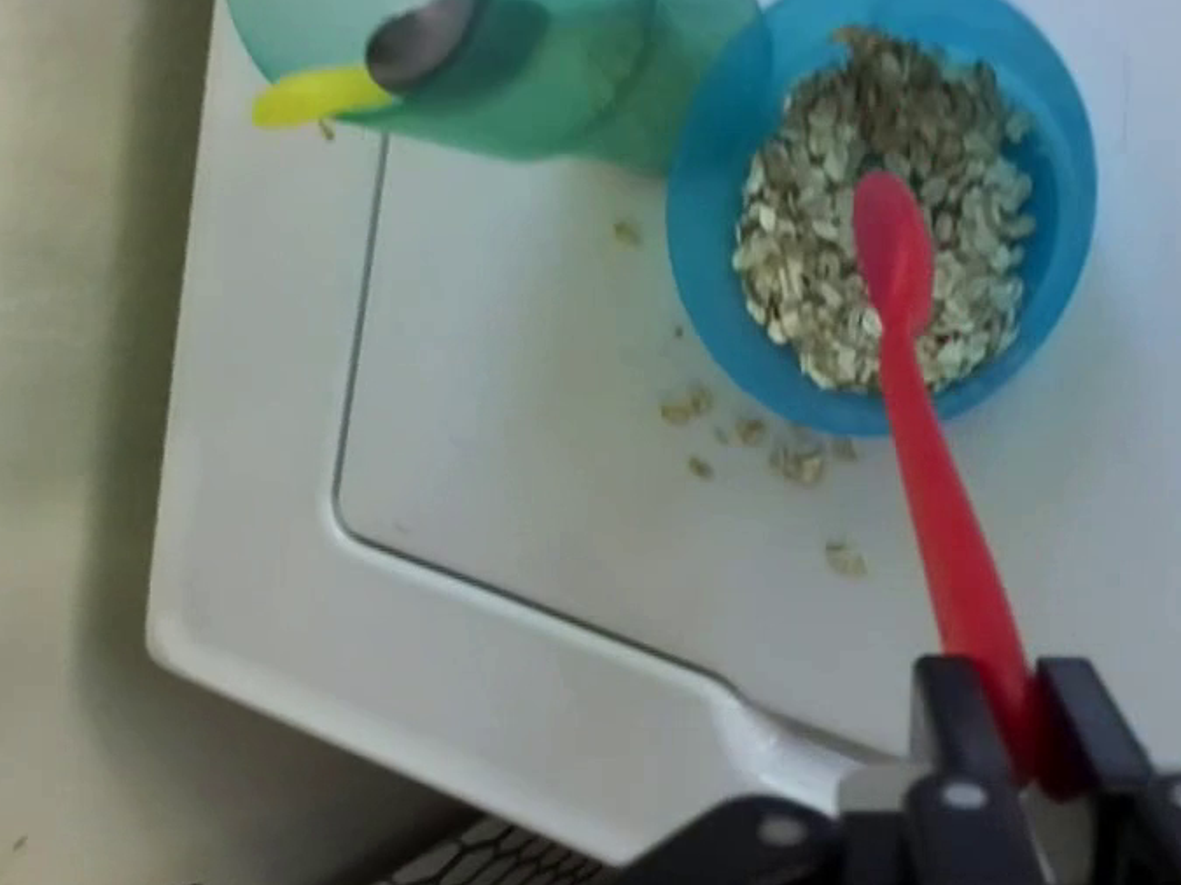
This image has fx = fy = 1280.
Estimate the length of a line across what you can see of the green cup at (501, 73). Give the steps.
Physical size: about 10.9 cm
Endpoints: (265, 73), (704, 73)
Size in the image = 704 - 265 = 439 px
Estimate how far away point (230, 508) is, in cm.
51.1
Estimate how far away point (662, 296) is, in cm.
41.5
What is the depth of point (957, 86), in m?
0.352
